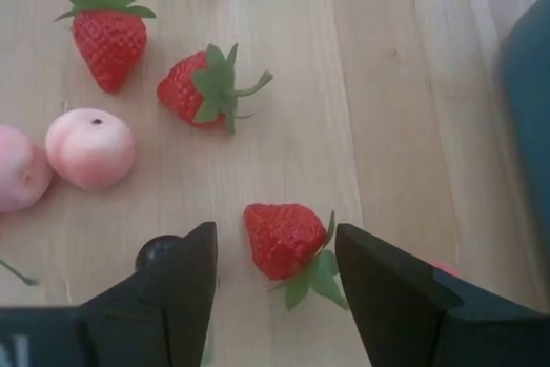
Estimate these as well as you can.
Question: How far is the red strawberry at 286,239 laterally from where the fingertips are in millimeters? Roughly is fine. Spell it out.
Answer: Right seven millimetres.

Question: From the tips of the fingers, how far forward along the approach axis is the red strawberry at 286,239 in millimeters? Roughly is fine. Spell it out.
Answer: Nineteen millimetres.

